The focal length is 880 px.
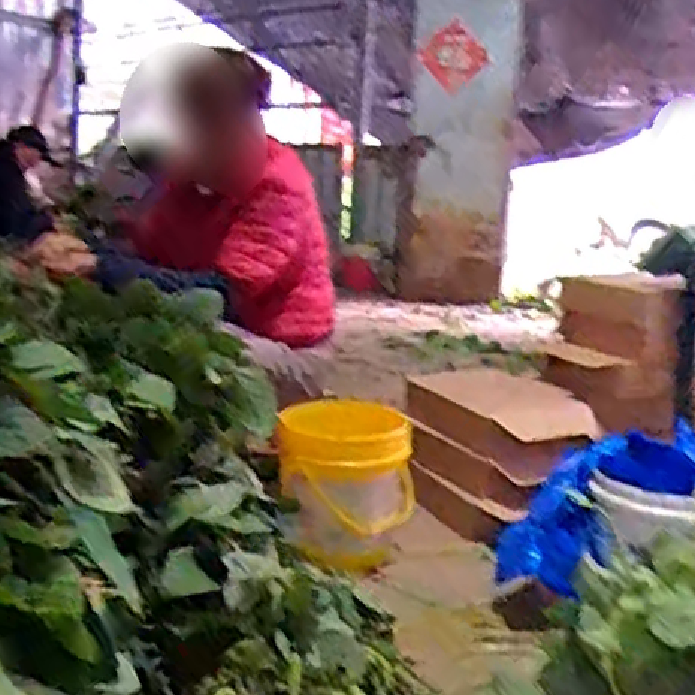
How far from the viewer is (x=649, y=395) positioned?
6.506 feet

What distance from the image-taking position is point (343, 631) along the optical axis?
107.9cm

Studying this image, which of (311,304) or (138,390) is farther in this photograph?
(311,304)

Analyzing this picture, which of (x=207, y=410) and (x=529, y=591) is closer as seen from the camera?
(x=207, y=410)

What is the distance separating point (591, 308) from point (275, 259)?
762mm

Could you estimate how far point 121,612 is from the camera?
91.8 cm

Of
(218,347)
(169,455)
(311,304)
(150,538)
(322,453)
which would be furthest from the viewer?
(311,304)

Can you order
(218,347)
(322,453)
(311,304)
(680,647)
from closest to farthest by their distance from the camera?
(680,647), (218,347), (322,453), (311,304)

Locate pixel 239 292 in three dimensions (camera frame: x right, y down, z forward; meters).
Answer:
(-0.198, -0.103, 1.637)

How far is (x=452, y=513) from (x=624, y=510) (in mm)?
402

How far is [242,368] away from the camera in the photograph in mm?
1371

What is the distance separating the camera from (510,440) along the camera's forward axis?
1.68m

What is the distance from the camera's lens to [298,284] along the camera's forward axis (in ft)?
5.89

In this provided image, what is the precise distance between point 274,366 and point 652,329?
908 mm

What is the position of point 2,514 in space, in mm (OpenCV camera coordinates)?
(-278, 134, 729)

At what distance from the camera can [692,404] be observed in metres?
1.91

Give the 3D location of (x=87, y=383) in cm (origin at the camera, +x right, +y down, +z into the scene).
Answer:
(-32.4, 4.4, 112.0)

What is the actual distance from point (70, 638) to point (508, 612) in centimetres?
92.7

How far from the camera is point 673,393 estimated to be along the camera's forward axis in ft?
6.52

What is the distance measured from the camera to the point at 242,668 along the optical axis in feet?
3.07

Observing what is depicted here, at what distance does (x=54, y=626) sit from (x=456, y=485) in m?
1.11

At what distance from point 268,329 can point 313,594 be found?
2.505ft

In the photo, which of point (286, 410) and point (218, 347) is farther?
point (286, 410)
